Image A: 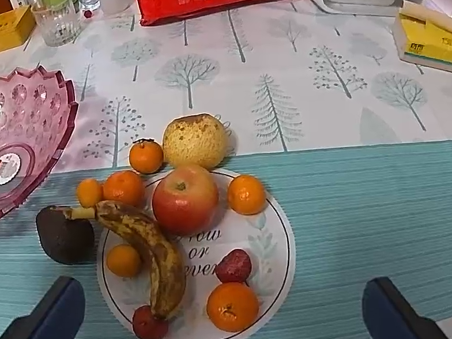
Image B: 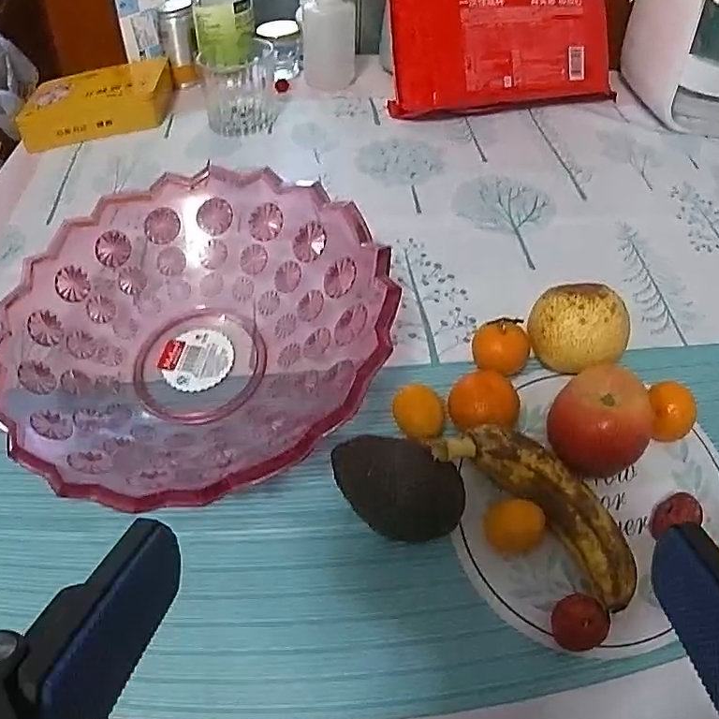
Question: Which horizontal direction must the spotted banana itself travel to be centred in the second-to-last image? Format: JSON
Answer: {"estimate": "right"}

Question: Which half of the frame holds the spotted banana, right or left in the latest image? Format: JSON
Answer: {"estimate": "right"}

